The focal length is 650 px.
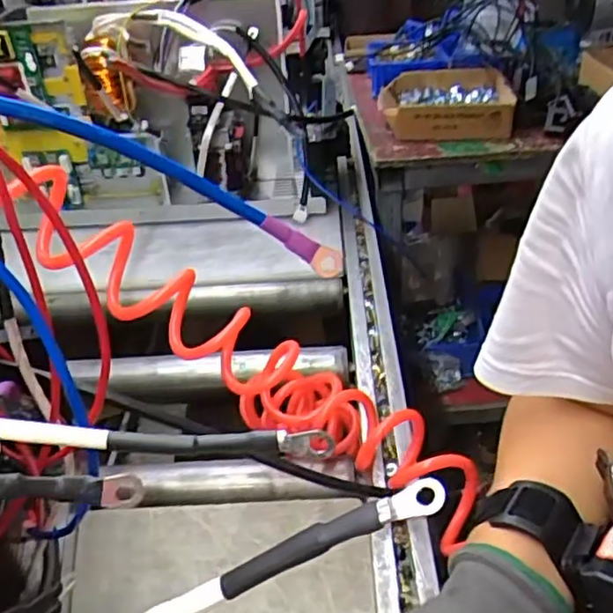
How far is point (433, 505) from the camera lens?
0.195 metres

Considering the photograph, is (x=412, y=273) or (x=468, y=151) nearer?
(x=468, y=151)

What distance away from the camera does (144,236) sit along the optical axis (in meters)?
0.854

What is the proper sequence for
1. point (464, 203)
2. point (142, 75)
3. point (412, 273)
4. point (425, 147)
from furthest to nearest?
point (464, 203)
point (412, 273)
point (425, 147)
point (142, 75)

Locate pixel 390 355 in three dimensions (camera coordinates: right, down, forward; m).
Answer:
(0.079, 0.046, 0.609)

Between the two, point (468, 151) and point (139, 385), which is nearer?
point (139, 385)

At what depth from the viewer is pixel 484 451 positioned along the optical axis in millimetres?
1359

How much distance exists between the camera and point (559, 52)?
1.121 meters

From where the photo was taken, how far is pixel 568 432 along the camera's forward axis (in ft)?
1.239

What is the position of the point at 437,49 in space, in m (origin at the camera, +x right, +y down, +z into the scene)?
(0.244, -0.479, 1.215)

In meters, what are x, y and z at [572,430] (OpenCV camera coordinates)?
(0.154, 0.072, 0.377)

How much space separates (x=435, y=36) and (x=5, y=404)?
39.92 inches

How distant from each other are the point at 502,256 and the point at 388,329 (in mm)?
790

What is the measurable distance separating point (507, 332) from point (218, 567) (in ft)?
0.806

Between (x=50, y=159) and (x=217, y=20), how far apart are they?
0.925 feet

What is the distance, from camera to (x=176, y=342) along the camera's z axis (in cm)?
45.2

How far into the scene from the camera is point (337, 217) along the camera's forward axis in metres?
0.838

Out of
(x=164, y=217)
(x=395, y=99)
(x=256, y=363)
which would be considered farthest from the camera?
(x=395, y=99)

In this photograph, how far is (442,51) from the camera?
48.20 inches

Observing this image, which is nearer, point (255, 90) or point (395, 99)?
point (255, 90)

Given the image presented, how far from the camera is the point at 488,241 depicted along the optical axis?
136.3 cm

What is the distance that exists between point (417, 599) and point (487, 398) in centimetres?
85.6

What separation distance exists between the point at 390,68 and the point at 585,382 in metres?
0.913
